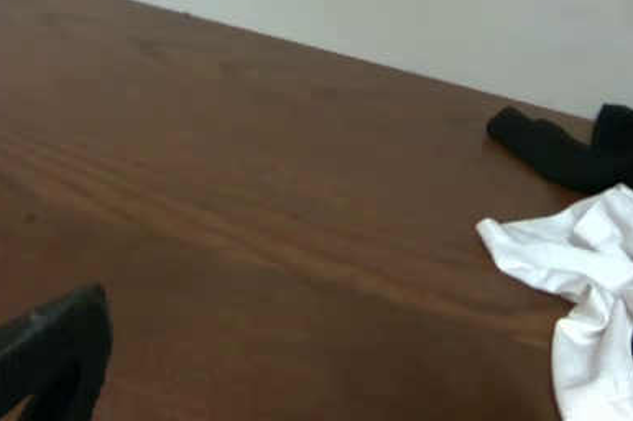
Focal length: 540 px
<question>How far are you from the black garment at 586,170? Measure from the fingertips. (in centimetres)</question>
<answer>42.5 centimetres</answer>
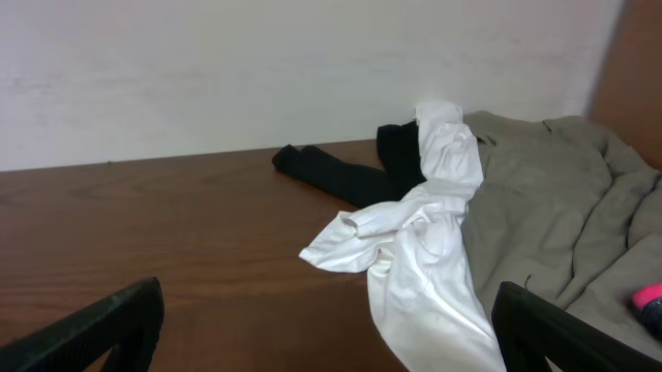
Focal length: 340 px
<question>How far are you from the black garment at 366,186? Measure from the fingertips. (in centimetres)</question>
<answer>34.7 centimetres</answer>
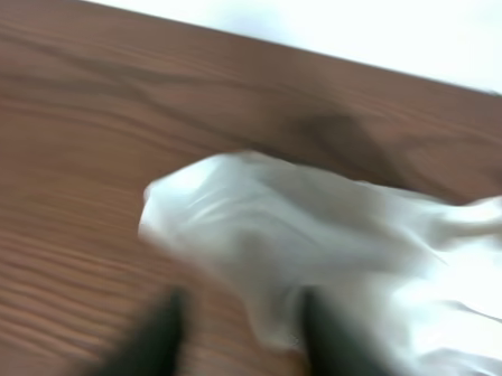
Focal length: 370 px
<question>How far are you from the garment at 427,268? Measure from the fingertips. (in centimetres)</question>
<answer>26.9 centimetres</answer>
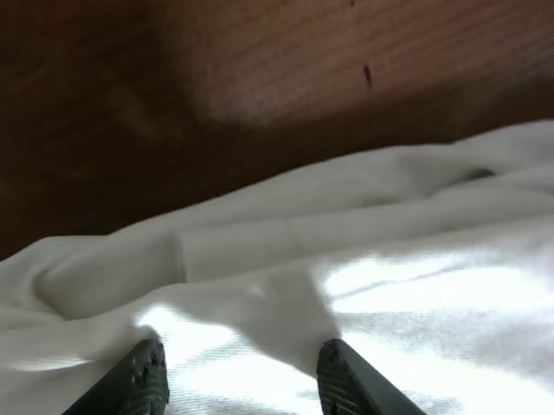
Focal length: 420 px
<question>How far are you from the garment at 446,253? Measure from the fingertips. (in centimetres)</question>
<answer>6.0 centimetres</answer>
